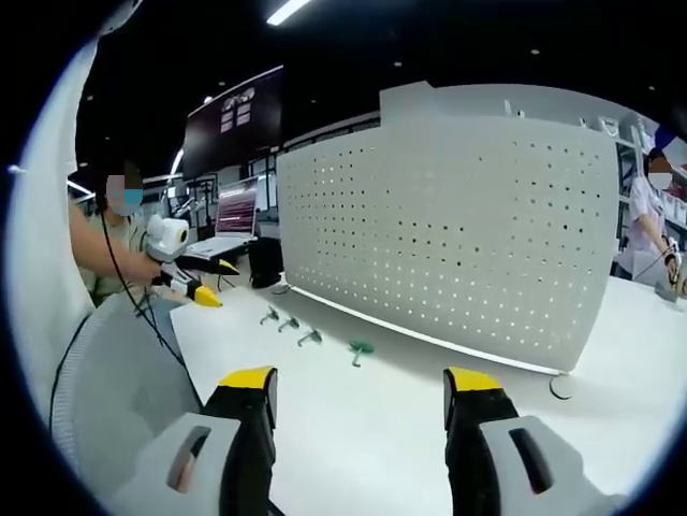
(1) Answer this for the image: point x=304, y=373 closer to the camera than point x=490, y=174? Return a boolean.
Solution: false
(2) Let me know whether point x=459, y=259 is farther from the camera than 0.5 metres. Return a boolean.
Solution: false
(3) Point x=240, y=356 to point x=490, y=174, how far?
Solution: 0.483 metres
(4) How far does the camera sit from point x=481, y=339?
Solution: 0.315 metres
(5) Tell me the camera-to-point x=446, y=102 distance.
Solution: 2.169 metres
